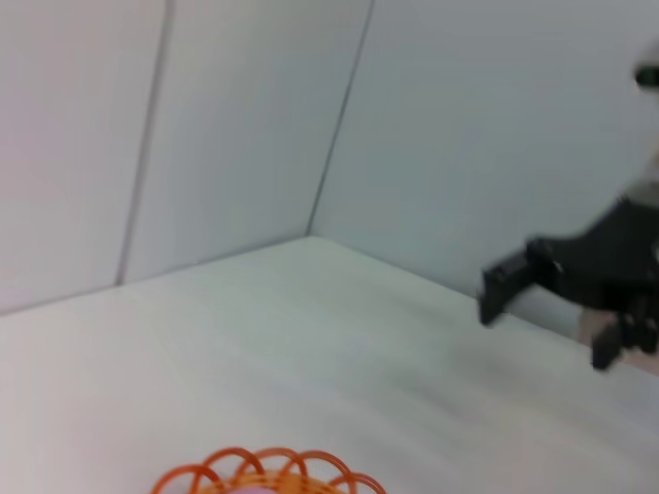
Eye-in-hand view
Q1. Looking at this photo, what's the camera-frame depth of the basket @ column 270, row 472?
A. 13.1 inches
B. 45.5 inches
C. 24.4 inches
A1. A

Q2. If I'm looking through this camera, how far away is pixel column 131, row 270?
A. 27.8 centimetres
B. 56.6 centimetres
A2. B

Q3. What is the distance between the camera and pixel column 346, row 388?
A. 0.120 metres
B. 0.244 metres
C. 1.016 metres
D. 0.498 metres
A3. D

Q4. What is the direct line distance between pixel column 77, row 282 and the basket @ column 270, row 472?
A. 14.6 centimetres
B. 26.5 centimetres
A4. B

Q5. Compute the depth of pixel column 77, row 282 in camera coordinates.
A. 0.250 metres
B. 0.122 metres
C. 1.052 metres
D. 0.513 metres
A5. D

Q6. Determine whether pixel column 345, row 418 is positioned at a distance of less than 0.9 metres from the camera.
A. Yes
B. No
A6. A

